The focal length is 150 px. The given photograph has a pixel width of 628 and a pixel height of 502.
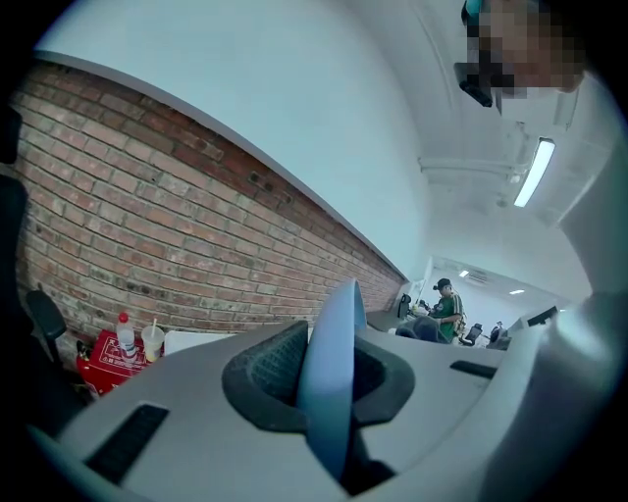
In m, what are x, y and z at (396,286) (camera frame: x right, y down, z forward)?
(1.572, 0.693, 2.555)

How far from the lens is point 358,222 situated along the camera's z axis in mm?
905

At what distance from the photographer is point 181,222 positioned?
44.2 cm

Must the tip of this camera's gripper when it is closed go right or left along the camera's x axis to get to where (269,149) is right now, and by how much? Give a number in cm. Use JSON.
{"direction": "left", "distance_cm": 16.5}

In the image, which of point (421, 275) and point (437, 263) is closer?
point (421, 275)

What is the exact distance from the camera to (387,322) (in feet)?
6.374

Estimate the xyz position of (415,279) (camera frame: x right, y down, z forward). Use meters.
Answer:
(2.032, 0.594, 2.601)

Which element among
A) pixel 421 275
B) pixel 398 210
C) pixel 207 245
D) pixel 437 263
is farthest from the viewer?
pixel 437 263

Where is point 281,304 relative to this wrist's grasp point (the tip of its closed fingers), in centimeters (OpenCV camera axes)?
(-20.8, 27.8, 75.3)

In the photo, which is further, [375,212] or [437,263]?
[437,263]

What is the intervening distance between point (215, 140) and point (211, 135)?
26 millimetres

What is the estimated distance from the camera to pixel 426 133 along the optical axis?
4.060 ft

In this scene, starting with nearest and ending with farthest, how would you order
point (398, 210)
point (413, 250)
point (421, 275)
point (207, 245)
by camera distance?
point (207, 245), point (398, 210), point (413, 250), point (421, 275)

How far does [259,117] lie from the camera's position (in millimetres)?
385

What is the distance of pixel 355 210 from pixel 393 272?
1.780 metres

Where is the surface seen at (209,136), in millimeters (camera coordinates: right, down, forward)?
(-399, -436, 413)

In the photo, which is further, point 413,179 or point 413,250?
point 413,250

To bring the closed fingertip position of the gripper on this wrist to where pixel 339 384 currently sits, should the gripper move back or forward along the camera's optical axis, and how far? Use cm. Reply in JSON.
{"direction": "back", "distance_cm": 5.1}

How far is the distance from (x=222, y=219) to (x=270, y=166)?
293mm

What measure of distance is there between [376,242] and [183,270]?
47.47 inches

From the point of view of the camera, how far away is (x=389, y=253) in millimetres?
1337

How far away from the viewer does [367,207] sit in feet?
3.006

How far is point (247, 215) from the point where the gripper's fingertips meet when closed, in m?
0.620

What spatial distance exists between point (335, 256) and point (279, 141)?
0.813m

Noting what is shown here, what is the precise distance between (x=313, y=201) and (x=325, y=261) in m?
0.439

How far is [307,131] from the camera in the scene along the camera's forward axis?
509 mm

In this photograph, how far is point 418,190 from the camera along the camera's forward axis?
1.558 meters
